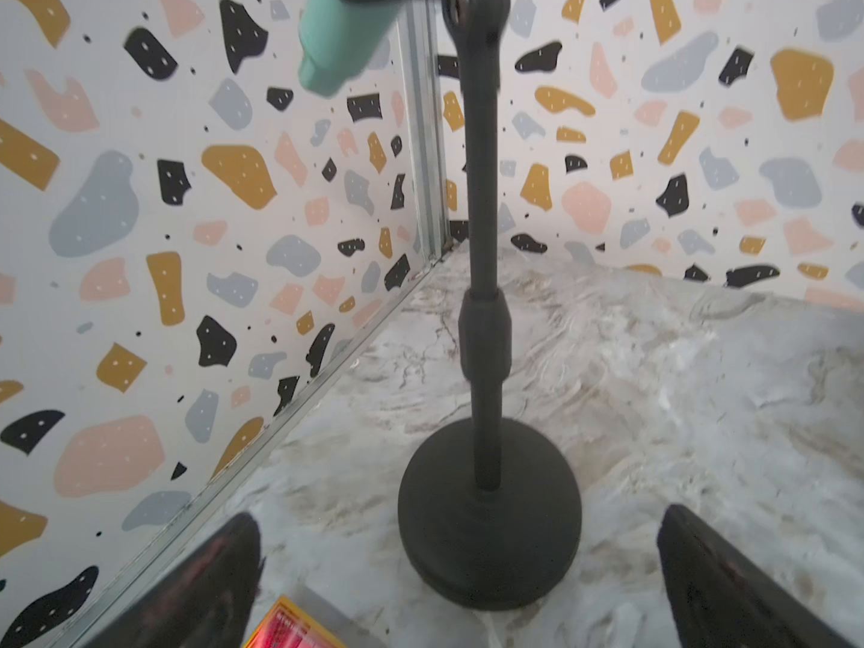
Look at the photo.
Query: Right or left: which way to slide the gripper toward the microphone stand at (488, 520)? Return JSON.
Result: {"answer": "right"}
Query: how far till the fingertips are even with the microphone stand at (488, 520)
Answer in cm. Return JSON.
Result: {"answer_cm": 9.7}
